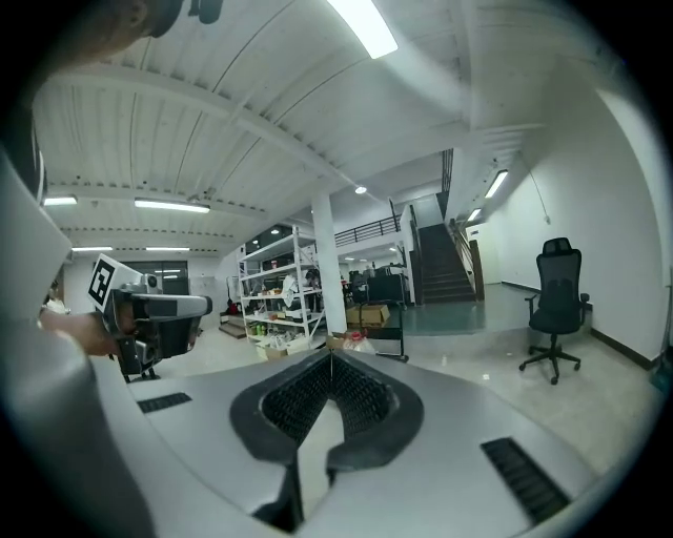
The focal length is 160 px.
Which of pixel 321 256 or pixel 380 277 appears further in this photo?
pixel 380 277

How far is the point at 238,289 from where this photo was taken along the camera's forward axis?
583.4 cm

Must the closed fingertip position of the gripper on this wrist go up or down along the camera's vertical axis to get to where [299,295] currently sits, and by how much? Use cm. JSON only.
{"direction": "down", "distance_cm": 25.7}

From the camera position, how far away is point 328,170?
2.058 m

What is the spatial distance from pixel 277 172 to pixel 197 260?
4991mm

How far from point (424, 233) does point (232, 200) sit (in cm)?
643.3

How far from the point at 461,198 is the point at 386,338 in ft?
12.439

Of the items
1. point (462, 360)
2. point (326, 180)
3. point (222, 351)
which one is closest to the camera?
point (462, 360)

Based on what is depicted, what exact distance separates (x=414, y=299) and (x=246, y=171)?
4.055m

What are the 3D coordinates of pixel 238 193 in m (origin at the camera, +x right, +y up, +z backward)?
(-1.699, 1.411, -2.405)

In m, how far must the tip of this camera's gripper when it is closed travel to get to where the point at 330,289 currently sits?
2.319

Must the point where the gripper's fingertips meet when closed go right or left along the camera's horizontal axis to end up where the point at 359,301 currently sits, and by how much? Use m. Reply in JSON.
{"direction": "right", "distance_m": 0.724}

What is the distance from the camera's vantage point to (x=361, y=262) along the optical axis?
9409 mm

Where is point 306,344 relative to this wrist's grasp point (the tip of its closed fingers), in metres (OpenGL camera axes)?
(-0.351, -0.870, -1.851)

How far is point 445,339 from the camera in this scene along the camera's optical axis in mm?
1617

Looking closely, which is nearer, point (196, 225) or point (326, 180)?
point (326, 180)

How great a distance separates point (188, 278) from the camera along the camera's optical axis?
14.313ft

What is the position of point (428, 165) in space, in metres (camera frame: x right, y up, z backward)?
(3.972, 4.545, -5.373)

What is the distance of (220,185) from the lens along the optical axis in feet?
6.646

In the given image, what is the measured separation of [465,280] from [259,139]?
4755mm

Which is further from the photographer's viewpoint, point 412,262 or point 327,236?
point 412,262

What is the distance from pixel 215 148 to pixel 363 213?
779.1 centimetres

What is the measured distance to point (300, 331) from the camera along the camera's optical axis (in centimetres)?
279.8

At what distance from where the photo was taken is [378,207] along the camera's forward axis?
25.827 feet

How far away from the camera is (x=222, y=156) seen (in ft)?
4.868

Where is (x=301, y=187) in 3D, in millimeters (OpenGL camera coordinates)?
(-594, 1556, -2650)

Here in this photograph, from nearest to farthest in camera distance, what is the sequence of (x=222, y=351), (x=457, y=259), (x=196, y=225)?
(x=222, y=351), (x=196, y=225), (x=457, y=259)
